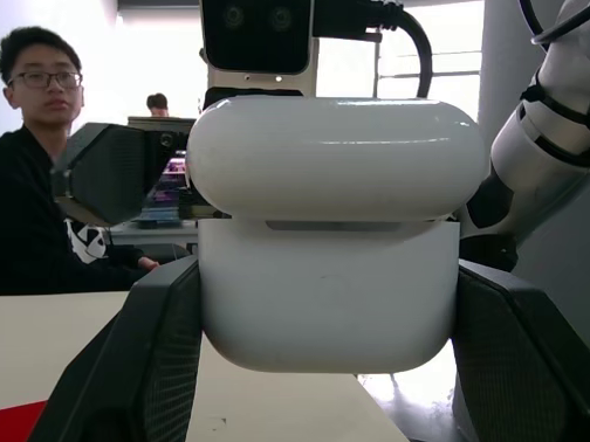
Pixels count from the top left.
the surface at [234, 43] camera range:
17.0 centimetres
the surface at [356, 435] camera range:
34.8 centimetres
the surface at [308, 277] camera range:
8.7 centimetres
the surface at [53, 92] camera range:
95.4 centimetres
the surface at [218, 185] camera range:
7.9 centimetres
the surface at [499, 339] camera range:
7.3 centimetres
